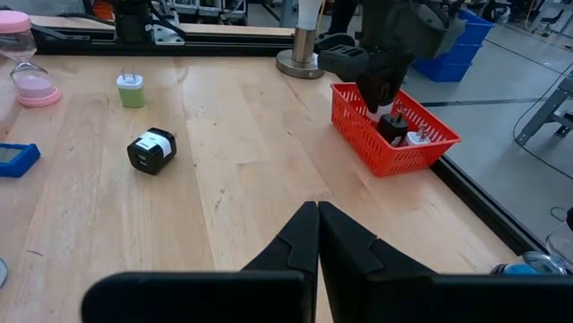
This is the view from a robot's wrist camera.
Is the black charger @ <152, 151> less than 36 mm in width? No
Looking at this image, is the black charger placed to the right or the left of the blue timer? right
Taking the basket @ <389, 160> as the fixed target, in which direction, right or left, must the black charger travel within the frame? right
